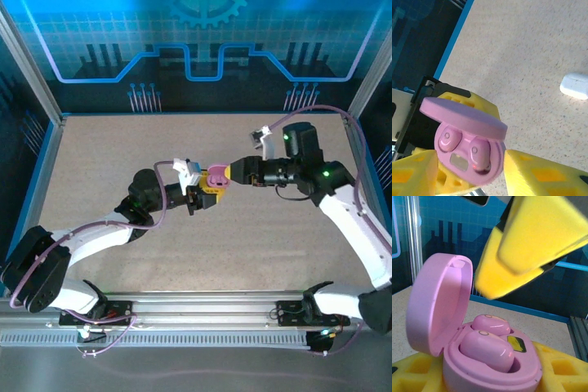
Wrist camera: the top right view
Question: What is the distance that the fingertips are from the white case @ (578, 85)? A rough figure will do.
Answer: 31 centimetres

